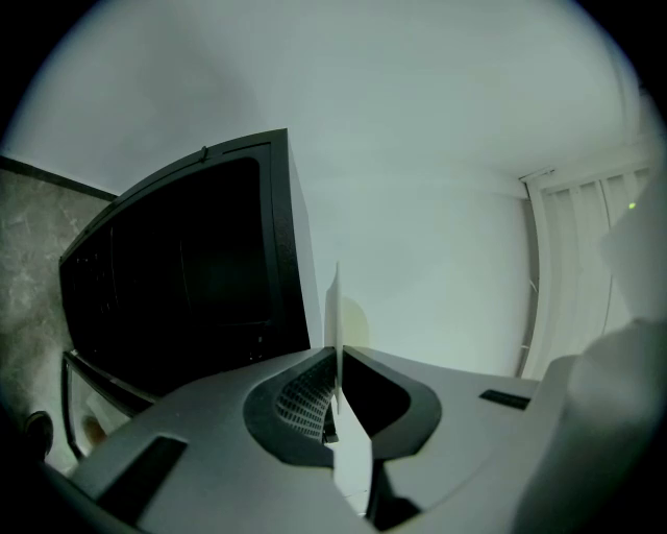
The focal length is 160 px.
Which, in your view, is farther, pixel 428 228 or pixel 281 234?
pixel 428 228

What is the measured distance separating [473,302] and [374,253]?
2.152ft

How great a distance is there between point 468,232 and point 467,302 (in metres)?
0.380

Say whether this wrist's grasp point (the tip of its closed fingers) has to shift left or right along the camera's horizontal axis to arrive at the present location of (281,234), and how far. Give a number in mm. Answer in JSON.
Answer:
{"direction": "left", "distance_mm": 60}

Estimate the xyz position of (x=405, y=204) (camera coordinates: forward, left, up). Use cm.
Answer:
(64.3, -31.8, 28.2)

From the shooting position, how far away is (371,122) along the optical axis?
0.418 m

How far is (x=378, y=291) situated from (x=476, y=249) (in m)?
0.628

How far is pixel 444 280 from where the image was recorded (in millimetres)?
670

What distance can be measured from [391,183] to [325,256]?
0.441 metres

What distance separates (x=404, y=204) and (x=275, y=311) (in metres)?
0.698

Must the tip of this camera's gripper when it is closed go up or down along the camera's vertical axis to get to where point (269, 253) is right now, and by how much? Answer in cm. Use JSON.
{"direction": "up", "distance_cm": 6.7}

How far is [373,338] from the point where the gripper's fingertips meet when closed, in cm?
61.0

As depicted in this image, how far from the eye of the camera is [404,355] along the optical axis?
0.656 m

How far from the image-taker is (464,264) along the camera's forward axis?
2.234 ft

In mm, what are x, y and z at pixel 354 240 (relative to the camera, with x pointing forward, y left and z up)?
(628, -80, 111)

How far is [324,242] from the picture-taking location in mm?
618

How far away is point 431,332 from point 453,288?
24.5 cm

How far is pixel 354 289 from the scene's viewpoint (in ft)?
2.071

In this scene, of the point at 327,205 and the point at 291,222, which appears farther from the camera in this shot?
the point at 327,205

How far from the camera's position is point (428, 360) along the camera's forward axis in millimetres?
670

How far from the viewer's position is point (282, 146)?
147 millimetres

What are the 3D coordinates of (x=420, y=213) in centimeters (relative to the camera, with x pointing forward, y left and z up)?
(65.0, -39.3, 25.1)

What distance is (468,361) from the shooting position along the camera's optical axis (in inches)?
27.61

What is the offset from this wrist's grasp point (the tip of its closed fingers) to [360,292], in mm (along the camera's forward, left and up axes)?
(523, -95, -48)

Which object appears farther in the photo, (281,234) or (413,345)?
(413,345)
